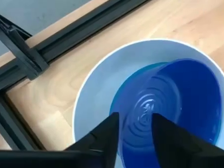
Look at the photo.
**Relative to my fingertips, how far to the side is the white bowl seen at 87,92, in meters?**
0.044 meters left

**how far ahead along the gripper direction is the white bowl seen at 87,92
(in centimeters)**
around 6.2 centimeters

